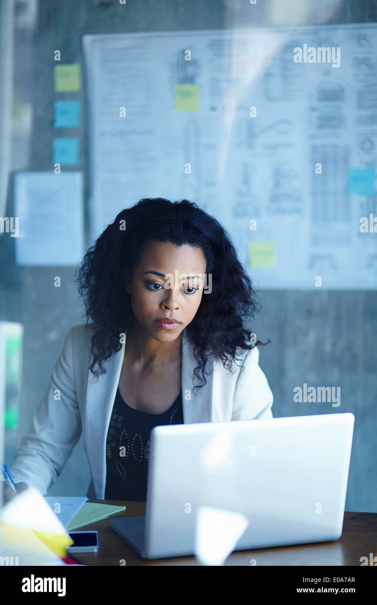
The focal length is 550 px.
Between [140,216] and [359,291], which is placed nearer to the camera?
[140,216]

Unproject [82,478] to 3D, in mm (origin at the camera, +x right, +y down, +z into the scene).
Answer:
(-445, 740, 2320)

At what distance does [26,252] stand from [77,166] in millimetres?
425

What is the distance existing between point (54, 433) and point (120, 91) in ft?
4.79

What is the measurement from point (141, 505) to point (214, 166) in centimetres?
149

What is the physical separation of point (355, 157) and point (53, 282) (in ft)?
4.43

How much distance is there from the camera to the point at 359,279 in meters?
2.23

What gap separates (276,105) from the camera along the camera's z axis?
2230 mm

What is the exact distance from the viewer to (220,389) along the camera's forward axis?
1545mm

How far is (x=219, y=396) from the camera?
154 centimetres

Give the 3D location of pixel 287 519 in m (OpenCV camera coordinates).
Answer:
(0.17, 0.37, 0.94)

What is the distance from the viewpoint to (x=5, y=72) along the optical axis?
2320 millimetres

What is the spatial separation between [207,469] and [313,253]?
1.53 metres

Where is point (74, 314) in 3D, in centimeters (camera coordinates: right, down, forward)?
(-49, 5, 235)

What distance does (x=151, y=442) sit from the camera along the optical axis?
2.83 ft

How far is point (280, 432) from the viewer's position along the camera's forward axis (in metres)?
0.91

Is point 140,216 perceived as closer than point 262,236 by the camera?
Yes

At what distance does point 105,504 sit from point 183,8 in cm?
196

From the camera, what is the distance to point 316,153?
223cm

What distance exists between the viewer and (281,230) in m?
2.26

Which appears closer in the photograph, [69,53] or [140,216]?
[140,216]
